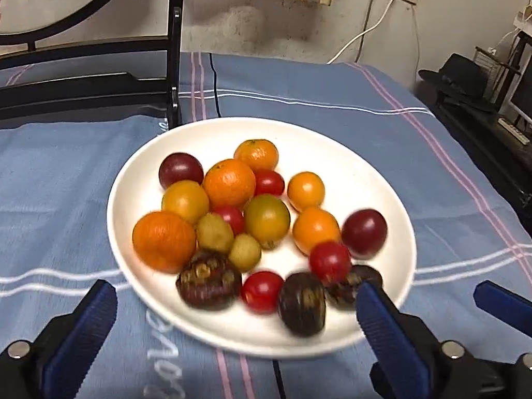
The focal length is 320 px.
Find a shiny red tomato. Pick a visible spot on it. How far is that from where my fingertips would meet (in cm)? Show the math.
Where the fingertips would meet: pixel (234, 281), depth ~ 13.1 cm
Shiny red tomato: pixel (230, 213), depth ~ 23.7 cm
Forward = object depth - fingertip depth = 23.7 - 13.1 = 10.6 cm
Right of the fingertips ~ -0.3 cm
Down from the fingertips ~ -2.3 cm
Distance = sqrt(forward**2 + right**2 + down**2) = sqrt(10.6**2 + (-0.3)**2 + (-2.3)**2) = 10.9 cm
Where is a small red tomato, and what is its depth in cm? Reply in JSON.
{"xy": [261, 288], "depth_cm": 19.4}
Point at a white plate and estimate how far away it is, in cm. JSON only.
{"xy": [353, 183], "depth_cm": 31.0}
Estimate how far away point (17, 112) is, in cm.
32.1
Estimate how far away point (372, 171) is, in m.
0.30
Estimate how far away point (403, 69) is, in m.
1.08
